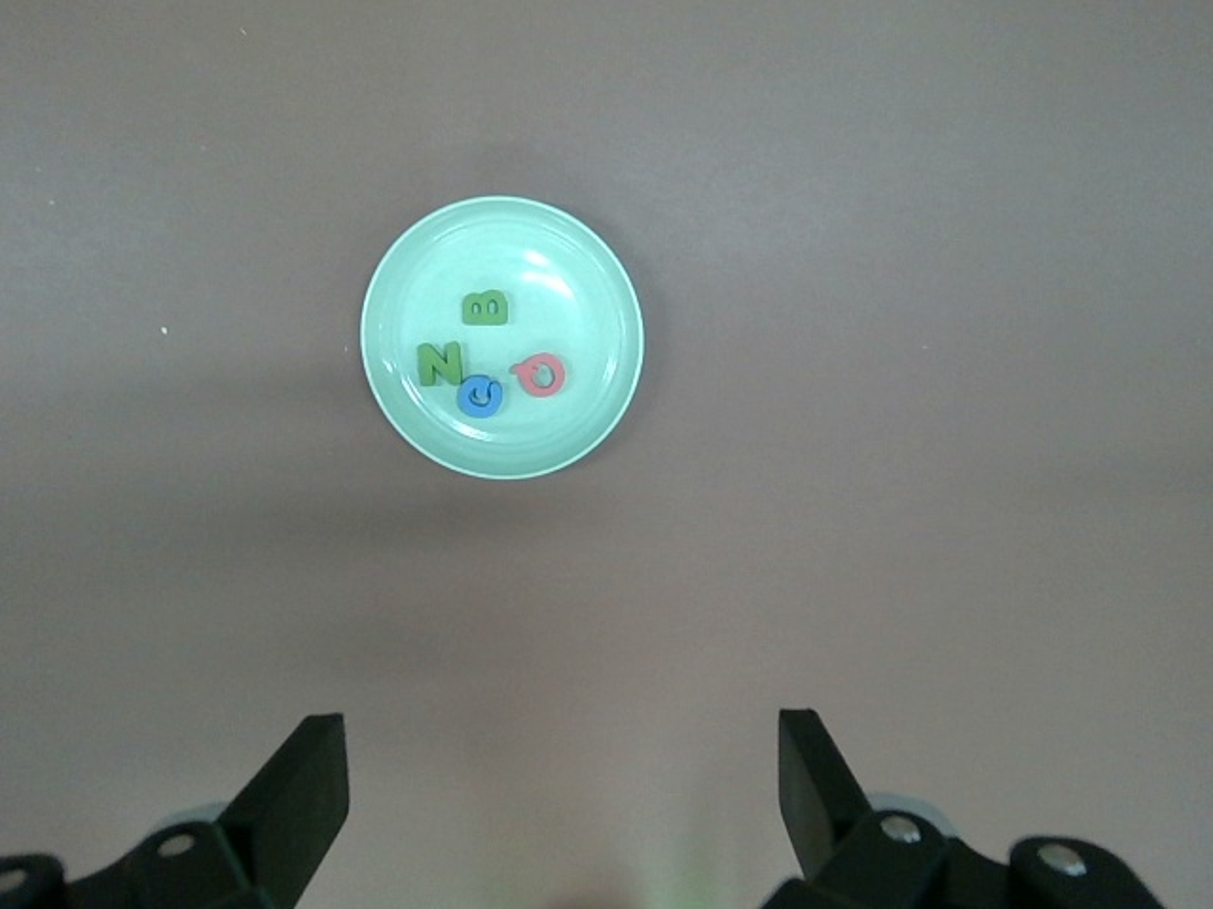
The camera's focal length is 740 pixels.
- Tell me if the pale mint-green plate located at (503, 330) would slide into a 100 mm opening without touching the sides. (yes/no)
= No.
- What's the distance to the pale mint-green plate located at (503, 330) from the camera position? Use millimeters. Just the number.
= 532
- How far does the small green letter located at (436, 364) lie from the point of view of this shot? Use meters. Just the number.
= 0.533
